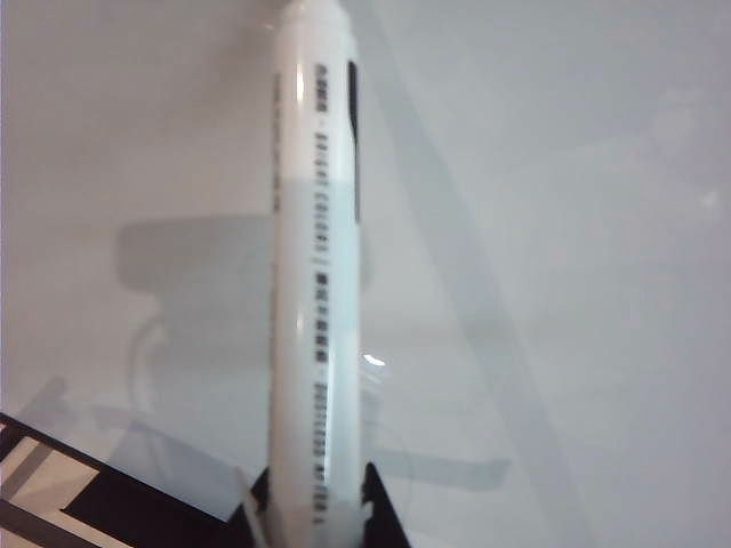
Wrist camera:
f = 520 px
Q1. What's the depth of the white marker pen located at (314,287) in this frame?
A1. ~8.7 cm.

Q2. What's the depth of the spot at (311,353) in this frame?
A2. ~8.5 cm.

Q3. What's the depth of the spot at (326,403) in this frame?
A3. ~8.5 cm.

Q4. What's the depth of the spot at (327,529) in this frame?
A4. ~8.1 cm.

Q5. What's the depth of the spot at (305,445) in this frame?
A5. ~8.3 cm.

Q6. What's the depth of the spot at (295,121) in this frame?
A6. ~9.0 cm.

